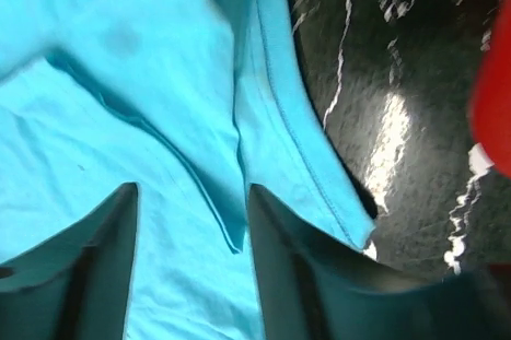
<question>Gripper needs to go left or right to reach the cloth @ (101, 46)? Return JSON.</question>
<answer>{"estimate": "left"}</answer>
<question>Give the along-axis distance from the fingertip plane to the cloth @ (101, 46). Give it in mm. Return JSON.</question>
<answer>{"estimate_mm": 113}</answer>
